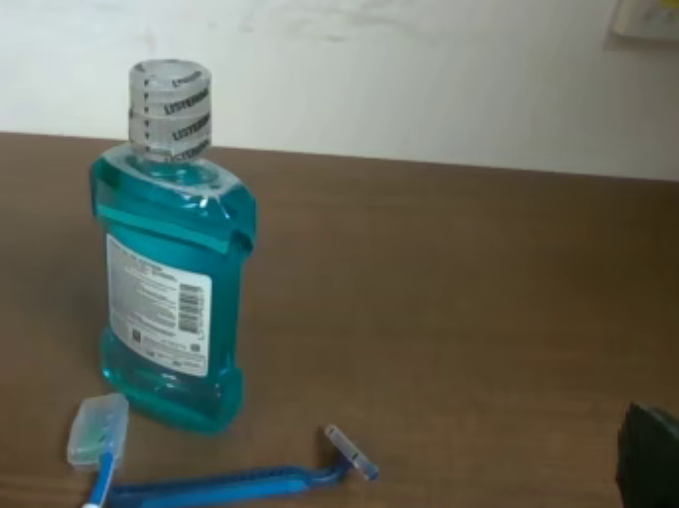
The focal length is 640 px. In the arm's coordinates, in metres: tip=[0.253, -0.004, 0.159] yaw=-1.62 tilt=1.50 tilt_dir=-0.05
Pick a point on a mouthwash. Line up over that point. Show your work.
Mouthwash: pixel (175, 206)
Spot straight below the gripper: below the image
Offset right in the image ≈ -0.033 m
Offset up in the image ≈ 0.157 m
Image right, in the arm's axes = (cos(yaw), sin(yaw)) = (cos(-1.62), sin(-1.62)) = (-0.049, -0.999)
Image up, in the arm's axes = (-sin(yaw), cos(yaw)) = (0.999, -0.049)
Move = offset right × image right + offset up × image up = -0.033 × (-0.049, -0.999) + 0.157 × (0.999, -0.049) = (0.158, 0.025) m
Target = tip + move = (0.253, -0.004) + (0.158, 0.025) = (0.411, 0.021) m
Distance to move = √(0.158² + 0.025²) = 0.160 m
Lined up already (within 0.02 m)? 0.160 ≥ 0.02, so no
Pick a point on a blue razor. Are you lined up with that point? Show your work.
Blue razor: pixel (157, 497)
Spot straight below the gripper: below the image
Offset right in the image ≈ -0.033 m
Offset up in the image ≈ 0.114 m
Image right, in the arm's axes = (cos(yaw), sin(yaw)) = (cos(-1.62), sin(-1.62)) = (-0.049, -0.999)
Image up, in the arm's axes = (-sin(yaw), cos(yaw)) = (0.999, -0.049)
Move = offset right × image right + offset up × image up = -0.033 × (-0.049, -0.999) + 0.114 × (0.999, -0.049) = (0.116, 0.027) m
Target = tip + move = (0.253, -0.004) + (0.116, 0.027) = (0.369, 0.023) m
Distance to move = √(0.116² + 0.027²) = 0.119 m
Lined up (within 0.02 m)? 0.119 ≥ 0.02, so no
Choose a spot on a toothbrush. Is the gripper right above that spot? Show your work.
Toothbrush: pixel (99, 427)
Spot straight below the gripper: below the image
Offset right in the image ≈ -0.064 m
Offset up in the image ≈ 0.149 m
Image right, in the arm's axes = (cos(yaw), sin(yaw)) = (cos(-1.62), sin(-1.62)) = (-0.049, -0.999)
Image up, in the arm's axes = (-sin(yaw), cos(yaw)) = (0.999, -0.049)
Move = offset right × image right + offset up × image up = -0.064 × (-0.049, -0.999) + 0.149 × (0.999, -0.049) = (0.152, 0.057) m
Target = tip + move = (0.253, -0.004) + (0.152, 0.057) = (0.405, 0.053) m
Distance to move = √(0.152² + 0.057²) = 0.162 m
Lined up (within 0.02 m)? 0.162 ≥ 0.02, so no
